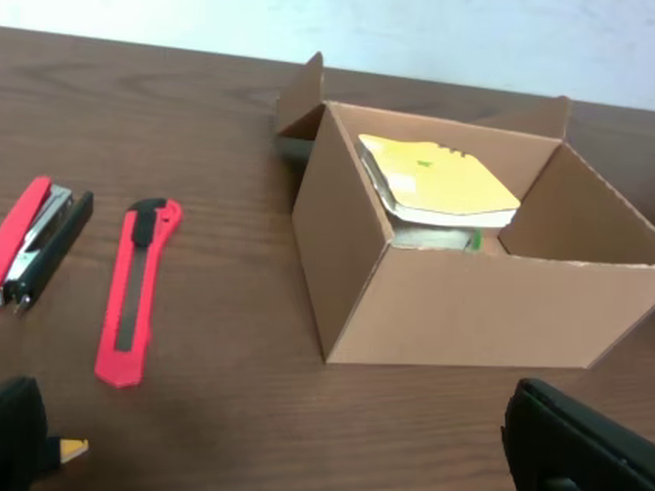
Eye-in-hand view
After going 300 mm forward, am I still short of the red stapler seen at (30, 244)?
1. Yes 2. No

2

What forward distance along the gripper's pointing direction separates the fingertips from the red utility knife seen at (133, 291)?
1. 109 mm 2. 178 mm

2

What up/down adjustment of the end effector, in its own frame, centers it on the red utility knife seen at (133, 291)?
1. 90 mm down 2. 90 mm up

1

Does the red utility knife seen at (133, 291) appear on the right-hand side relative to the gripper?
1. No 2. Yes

1

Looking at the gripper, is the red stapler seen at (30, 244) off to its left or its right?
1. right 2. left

2

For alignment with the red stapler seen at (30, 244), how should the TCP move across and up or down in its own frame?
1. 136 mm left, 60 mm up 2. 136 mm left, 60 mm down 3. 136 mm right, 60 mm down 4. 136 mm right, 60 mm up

2

